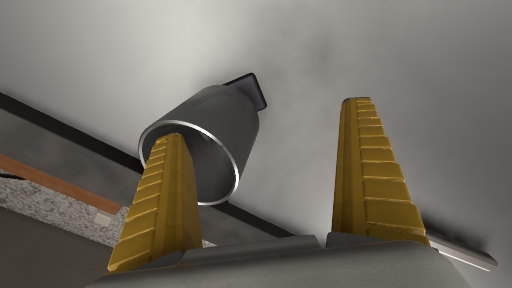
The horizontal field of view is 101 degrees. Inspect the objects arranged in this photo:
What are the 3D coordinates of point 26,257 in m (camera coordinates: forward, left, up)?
(1.332, 1.436, -0.710)

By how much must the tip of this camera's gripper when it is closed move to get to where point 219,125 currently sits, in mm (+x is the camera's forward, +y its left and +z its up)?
(-1, 33, 5)

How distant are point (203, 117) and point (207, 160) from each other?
96mm

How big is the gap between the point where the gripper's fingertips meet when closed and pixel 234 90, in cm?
7.8

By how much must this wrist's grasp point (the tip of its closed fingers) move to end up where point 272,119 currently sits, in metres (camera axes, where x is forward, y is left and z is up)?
(0.097, -0.016, 0.021)

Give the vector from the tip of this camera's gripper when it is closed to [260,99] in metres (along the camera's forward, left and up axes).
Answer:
(0.075, -0.001, 0.041)

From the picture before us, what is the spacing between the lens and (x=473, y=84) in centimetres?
24.1

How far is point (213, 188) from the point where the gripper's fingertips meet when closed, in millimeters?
86

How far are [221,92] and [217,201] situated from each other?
10.5 centimetres

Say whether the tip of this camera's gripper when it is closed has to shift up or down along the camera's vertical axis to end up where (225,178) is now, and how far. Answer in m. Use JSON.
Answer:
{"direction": "down", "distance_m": 0.046}

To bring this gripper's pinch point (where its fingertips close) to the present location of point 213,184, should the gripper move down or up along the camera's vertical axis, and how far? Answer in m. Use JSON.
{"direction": "down", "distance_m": 0.052}

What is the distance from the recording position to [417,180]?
30.6 cm

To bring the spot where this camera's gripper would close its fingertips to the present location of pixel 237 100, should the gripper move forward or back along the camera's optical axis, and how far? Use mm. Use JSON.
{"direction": "forward", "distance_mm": 44}

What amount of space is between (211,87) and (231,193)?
0.370 ft

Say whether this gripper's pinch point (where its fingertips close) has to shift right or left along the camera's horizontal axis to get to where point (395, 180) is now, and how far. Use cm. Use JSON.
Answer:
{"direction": "right", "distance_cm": 4.4}

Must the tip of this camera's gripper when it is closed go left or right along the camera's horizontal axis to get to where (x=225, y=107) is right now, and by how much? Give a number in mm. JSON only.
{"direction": "left", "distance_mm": 32}

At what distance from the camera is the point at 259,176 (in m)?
0.307

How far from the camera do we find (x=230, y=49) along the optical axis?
22.8 cm

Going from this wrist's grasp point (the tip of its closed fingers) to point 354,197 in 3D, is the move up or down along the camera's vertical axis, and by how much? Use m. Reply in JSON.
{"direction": "down", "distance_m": 0.028}

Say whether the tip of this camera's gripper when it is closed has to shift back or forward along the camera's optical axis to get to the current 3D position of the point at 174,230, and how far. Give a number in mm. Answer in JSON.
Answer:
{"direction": "back", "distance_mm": 91}
